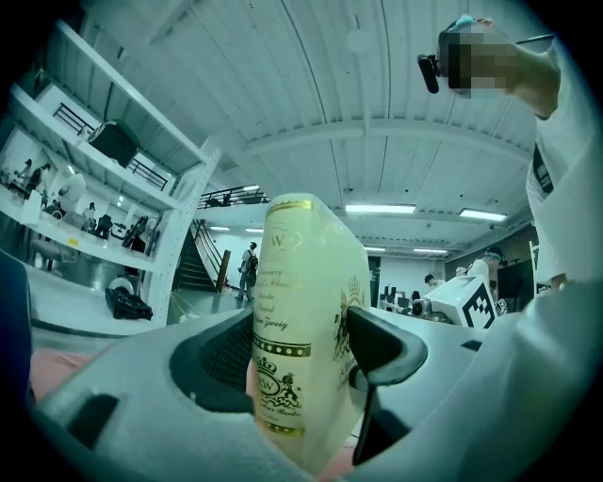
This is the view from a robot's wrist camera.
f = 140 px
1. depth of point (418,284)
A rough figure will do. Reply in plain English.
I'd say 16 feet.
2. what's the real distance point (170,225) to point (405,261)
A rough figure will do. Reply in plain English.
That's roughly 23 feet.
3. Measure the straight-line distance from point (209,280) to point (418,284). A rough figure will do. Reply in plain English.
About 25 feet, straight-line.
